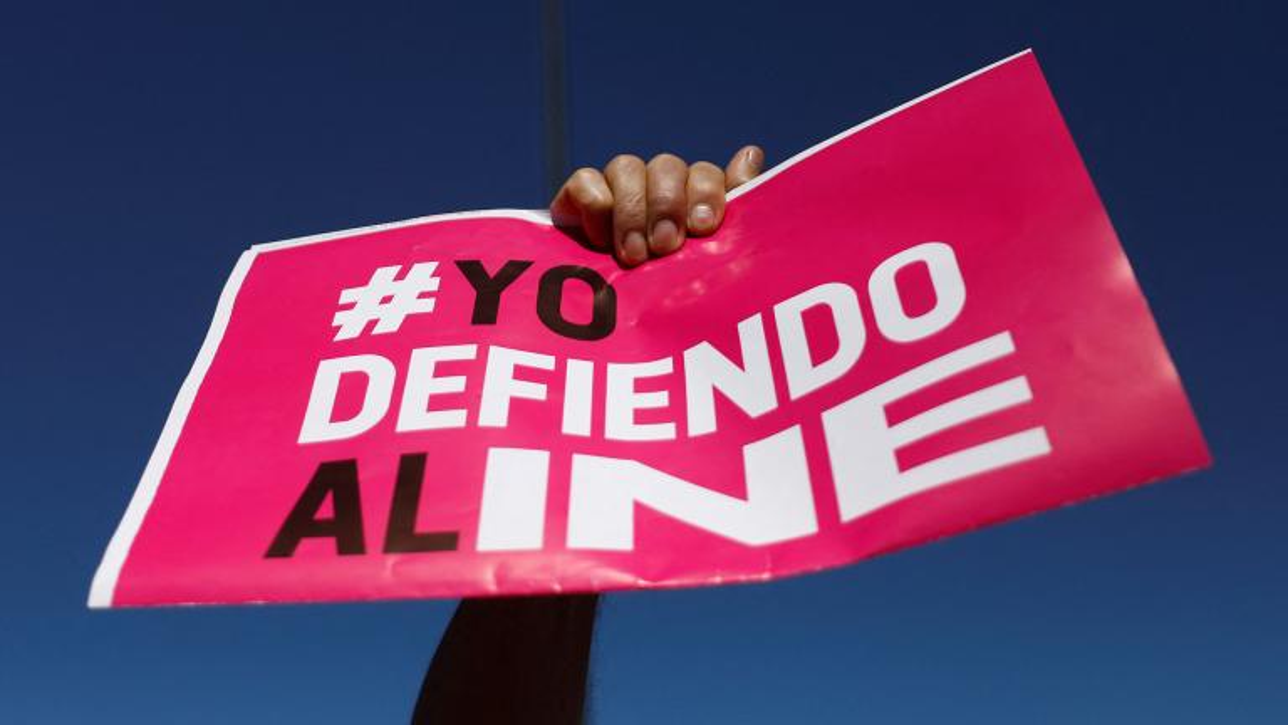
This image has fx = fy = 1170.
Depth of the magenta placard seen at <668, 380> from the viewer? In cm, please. I'd estimate 54.1 cm.
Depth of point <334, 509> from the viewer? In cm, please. I'd estimate 48.6 cm.
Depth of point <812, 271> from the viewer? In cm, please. I'd estimate 55.4 cm.
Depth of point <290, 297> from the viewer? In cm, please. I'd estimate 63.3 cm.
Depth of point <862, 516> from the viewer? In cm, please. I'd estimate 44.1 cm.
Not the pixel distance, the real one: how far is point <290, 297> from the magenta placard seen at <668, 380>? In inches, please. It comes to 8.9 in.
